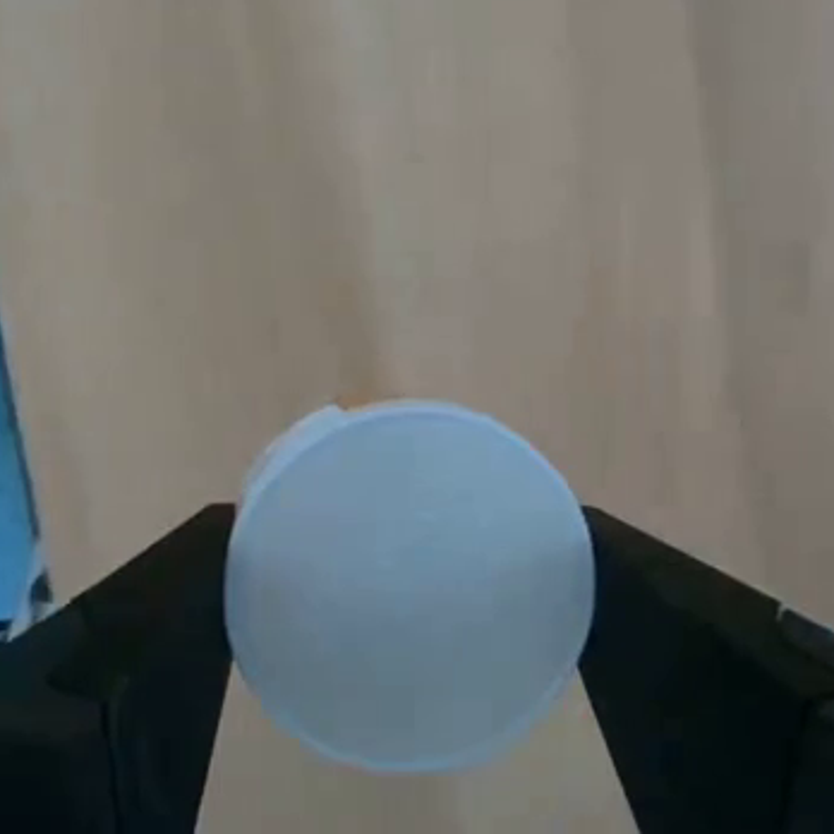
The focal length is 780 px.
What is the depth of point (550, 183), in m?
0.20
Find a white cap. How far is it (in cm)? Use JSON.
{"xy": [411, 566], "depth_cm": 9.0}
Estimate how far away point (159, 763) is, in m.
0.07
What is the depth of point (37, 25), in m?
0.22
